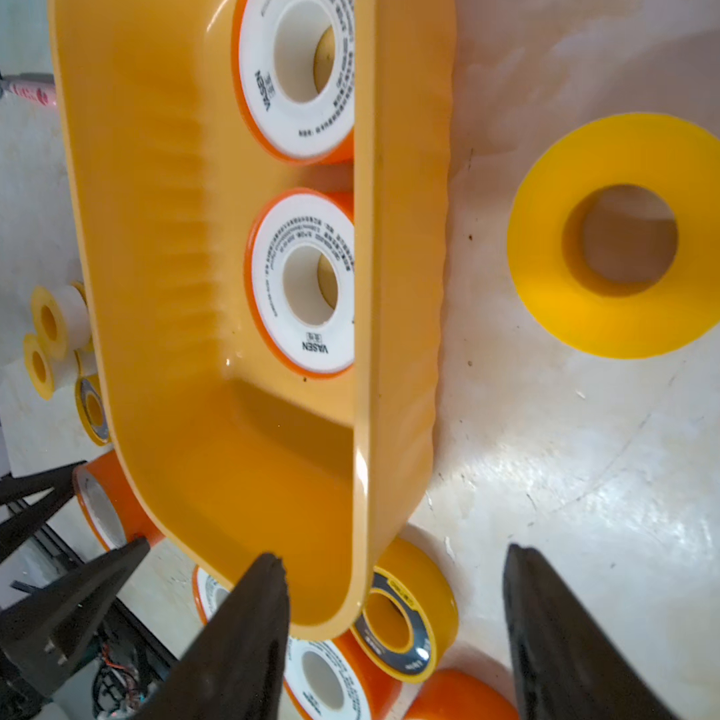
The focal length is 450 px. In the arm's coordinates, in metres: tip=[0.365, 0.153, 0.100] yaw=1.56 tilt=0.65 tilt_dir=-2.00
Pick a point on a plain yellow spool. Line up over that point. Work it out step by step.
Plain yellow spool: pixel (649, 150)
Where the gripper would land: (538, 428)
Error right in the picture ≈ 0.030 m
Error up in the picture ≈ 0.085 m
Picture right, in the arm's axes = (cos(yaw), sin(yaw)) = (cos(1.56), sin(1.56)) = (0.011, 1.000)
Picture up, in the arm's axes = (-sin(yaw), cos(yaw)) = (-1.000, 0.011)
Move = error right · picture right + error up · picture up = 0.030 · (0.011, 1.000) + 0.085 · (-1.000, 0.011) = (-0.085, 0.031) m
Goal = tip + move = (0.365, 0.153) + (-0.085, 0.031) = (0.280, 0.184) m
Distance to move = √((-0.085)² + 0.031²) = 0.090 m
Lined up before moving (within 0.02 m)? 0.090 ≥ 0.02, so no
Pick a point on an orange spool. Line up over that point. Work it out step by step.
Orange spool: pixel (115, 514)
Where the gripper would land: (538, 428)
Error right in the picture ≈ -0.246 m
Error up in the picture ≈ -0.103 m
Picture right, in the arm's axes = (cos(yaw), sin(yaw)) = (cos(1.56), sin(1.56)) = (0.011, 1.000)
Picture up, in the arm's axes = (-sin(yaw), cos(yaw)) = (-1.000, 0.011)
Move = error right · picture right + error up · picture up = -0.246 · (0.011, 1.000) + (-0.103) · (-1.000, 0.011) = (0.100, -0.247) m
Goal = tip + move = (0.365, 0.153) + (0.100, -0.247) = (0.465, -0.094) m
Distance to move = √(0.100² + (-0.247)²) = 0.266 m
Lined up before moving (within 0.02 m)? 0.266 ≥ 0.02, so no
